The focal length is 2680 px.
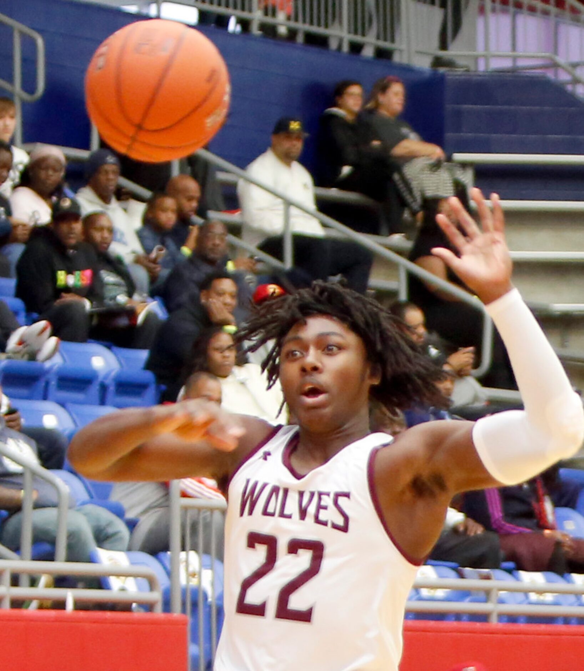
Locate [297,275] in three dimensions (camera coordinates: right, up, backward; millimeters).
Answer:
(37, 405, -18125)

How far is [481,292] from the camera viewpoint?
5500 mm

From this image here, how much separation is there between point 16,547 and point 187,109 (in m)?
3.15

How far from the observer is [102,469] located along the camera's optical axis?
242 inches

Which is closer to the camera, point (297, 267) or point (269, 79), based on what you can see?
point (297, 267)

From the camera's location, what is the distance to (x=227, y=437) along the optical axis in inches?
212

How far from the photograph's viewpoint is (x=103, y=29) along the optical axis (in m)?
22.4

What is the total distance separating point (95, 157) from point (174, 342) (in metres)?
3.04

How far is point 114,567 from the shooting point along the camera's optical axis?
399 inches

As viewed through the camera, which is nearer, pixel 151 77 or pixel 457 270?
pixel 457 270

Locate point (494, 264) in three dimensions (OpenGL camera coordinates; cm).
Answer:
(42, 15, -552)

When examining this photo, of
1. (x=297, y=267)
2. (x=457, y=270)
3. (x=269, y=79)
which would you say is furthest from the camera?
(x=269, y=79)

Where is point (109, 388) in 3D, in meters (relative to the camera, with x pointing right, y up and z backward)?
(-1.09, -0.32, -15.98)

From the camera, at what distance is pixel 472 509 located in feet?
49.2

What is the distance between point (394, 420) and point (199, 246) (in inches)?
261

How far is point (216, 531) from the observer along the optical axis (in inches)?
456

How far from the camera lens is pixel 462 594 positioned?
535 inches

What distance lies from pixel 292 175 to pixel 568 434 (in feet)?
51.3

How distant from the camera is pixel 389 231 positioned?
23.0 m

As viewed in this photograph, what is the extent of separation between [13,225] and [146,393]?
1.77m

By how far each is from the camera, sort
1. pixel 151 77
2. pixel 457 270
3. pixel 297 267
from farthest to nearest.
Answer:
pixel 297 267 → pixel 151 77 → pixel 457 270

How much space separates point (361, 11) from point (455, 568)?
40.3 ft

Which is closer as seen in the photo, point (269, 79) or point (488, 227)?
point (488, 227)
